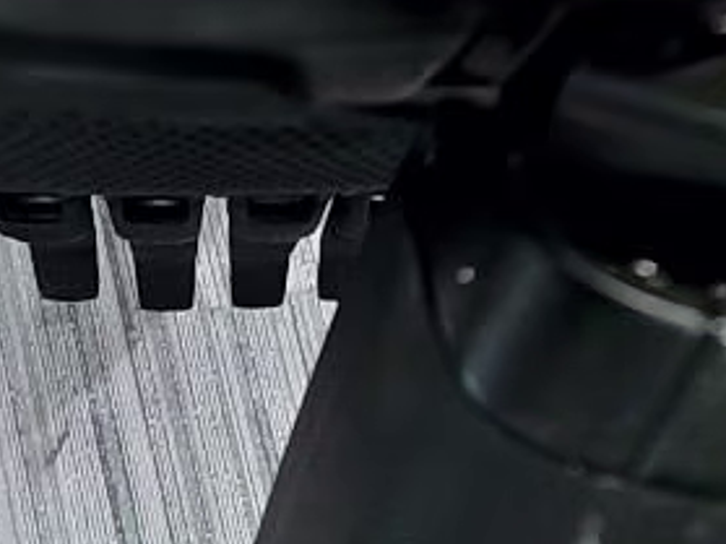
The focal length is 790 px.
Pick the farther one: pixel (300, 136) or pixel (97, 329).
pixel (97, 329)
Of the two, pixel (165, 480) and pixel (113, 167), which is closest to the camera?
pixel (113, 167)
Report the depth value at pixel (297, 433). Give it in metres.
about 0.074 meters
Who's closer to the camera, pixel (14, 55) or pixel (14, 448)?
pixel (14, 55)
